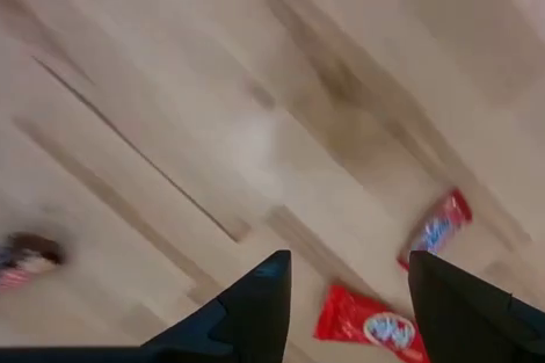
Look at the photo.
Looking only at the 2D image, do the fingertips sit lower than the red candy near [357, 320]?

No

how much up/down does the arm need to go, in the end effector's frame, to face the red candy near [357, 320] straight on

Down 10.1 centimeters

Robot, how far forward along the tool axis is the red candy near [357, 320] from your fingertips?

11.3 centimeters

